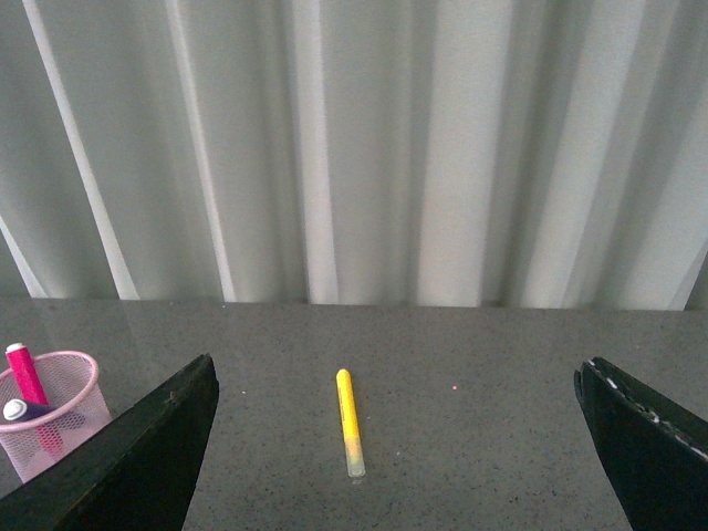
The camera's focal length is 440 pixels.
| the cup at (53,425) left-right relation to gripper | left |
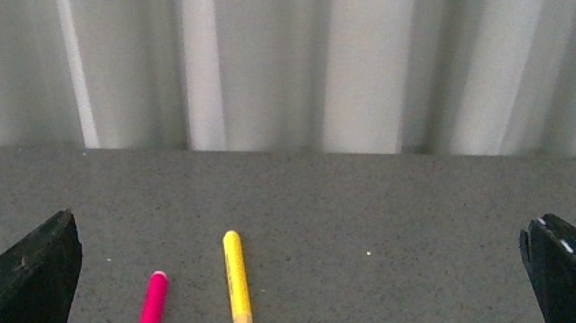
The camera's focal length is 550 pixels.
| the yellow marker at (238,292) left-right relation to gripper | left |
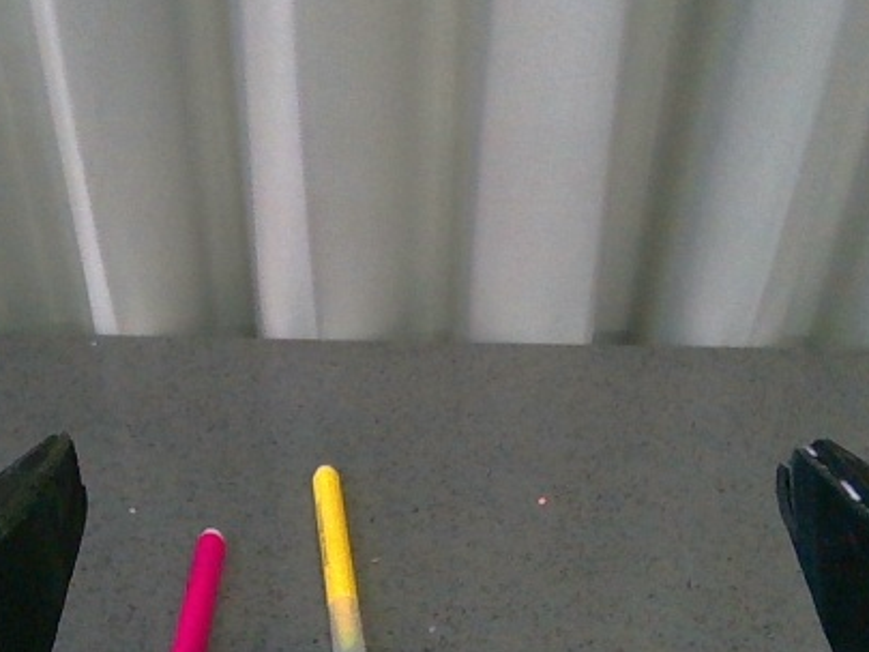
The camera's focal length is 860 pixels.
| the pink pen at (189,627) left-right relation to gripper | left |
